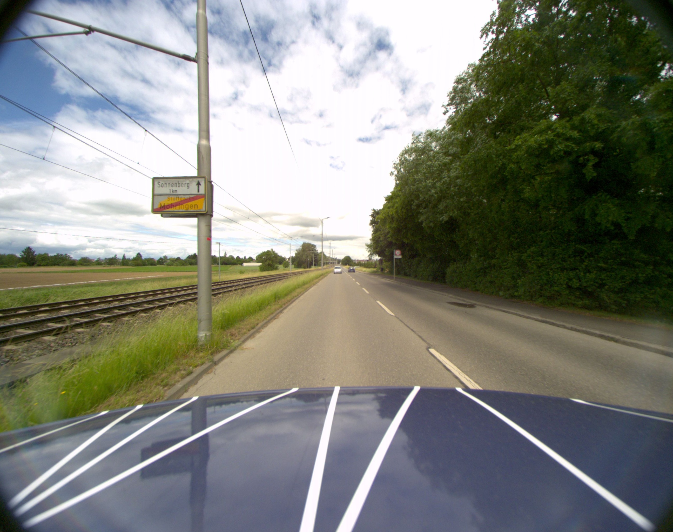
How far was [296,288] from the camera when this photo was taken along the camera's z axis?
47.5ft

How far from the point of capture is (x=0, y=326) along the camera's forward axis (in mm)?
7047

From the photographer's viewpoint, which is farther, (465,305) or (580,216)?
(465,305)

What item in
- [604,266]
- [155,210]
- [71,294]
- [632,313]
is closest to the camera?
[155,210]

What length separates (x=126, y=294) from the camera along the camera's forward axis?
15899 mm

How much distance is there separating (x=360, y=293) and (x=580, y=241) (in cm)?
934

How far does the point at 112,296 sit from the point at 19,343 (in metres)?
11.9

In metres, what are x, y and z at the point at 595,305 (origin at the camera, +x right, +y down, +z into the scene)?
(8.97, 1.27, 8.23)

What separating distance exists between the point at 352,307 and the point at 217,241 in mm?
28442

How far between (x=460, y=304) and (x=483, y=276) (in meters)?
3.94

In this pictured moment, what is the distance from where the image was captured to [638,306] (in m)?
7.68

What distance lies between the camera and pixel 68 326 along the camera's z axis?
7219 mm

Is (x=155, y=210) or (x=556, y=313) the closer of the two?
(x=155, y=210)

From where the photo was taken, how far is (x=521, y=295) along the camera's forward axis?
981 cm

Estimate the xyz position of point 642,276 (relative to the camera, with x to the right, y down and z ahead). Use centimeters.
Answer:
(928, 23, 719)

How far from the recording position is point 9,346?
4.96 metres

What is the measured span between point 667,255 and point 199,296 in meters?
19.4

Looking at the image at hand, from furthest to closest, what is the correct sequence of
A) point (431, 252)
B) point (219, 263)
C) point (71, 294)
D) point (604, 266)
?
1. point (219, 263)
2. point (431, 252)
3. point (71, 294)
4. point (604, 266)

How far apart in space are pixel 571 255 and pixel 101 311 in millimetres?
17081

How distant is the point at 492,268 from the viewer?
42.2 ft

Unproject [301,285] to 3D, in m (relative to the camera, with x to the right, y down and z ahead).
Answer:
(-2.51, 1.16, 16.46)

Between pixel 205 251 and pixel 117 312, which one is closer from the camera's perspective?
pixel 205 251

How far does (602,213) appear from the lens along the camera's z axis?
19.8ft
